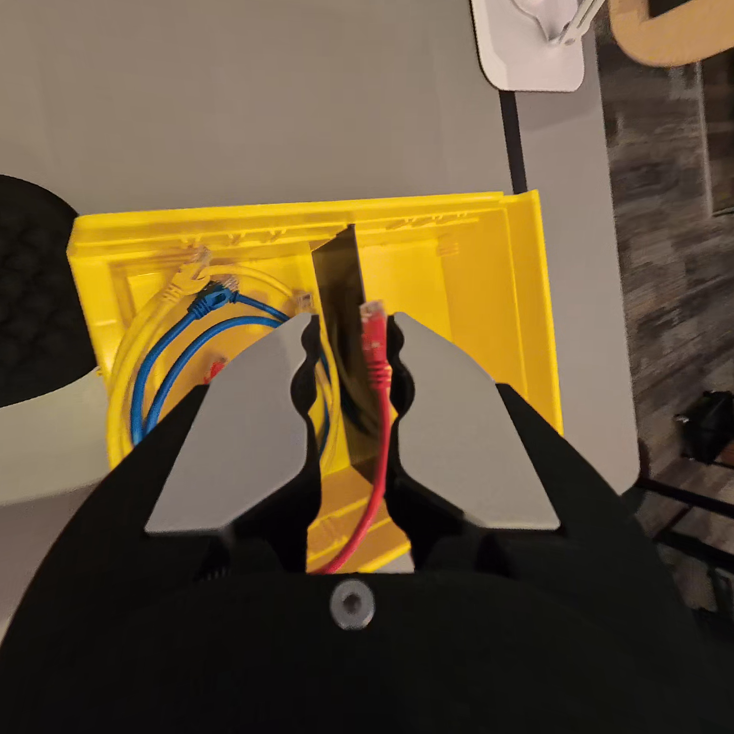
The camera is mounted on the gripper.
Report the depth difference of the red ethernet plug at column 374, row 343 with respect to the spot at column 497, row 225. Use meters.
-0.081
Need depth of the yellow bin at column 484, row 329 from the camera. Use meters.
0.338
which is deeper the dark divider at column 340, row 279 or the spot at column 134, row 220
dark divider at column 340, row 279
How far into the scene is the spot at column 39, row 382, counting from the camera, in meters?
0.212
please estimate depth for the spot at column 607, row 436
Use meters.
0.526
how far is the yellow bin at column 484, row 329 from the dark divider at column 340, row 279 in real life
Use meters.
0.149
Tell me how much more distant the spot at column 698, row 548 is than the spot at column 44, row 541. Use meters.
1.704
